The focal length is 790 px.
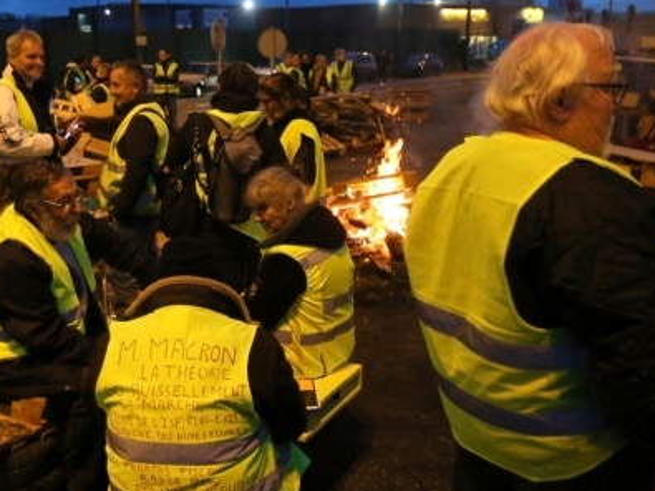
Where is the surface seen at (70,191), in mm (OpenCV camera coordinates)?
(-1192, -251, 3595)

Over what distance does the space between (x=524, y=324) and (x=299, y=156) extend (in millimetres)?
3986

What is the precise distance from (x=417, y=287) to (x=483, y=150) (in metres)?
0.47

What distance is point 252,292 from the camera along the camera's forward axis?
156 inches

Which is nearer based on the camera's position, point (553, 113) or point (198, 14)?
point (553, 113)

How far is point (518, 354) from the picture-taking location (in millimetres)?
2091

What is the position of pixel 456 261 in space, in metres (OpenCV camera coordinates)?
(0.35, 0.04, 2.19)

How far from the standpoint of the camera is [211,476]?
279 cm

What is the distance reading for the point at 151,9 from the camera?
193 feet

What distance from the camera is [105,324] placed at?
400 cm

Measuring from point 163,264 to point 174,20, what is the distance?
174 ft

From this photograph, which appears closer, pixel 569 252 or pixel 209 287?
pixel 569 252

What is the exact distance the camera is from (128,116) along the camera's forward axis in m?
5.60

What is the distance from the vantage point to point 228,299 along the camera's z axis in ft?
9.58

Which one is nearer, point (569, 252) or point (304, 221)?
point (569, 252)

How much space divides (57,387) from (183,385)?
106 cm

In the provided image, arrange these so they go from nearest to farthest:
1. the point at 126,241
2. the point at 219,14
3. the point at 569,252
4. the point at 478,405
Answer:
the point at 569,252, the point at 478,405, the point at 126,241, the point at 219,14

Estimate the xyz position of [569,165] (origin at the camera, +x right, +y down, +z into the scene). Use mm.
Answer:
(579, -193, 1966)

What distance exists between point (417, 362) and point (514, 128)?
387 cm

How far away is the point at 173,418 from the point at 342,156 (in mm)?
14033

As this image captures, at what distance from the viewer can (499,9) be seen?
7933 centimetres

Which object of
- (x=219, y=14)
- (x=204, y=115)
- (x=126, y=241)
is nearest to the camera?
(x=126, y=241)

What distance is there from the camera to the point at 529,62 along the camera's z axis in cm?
210
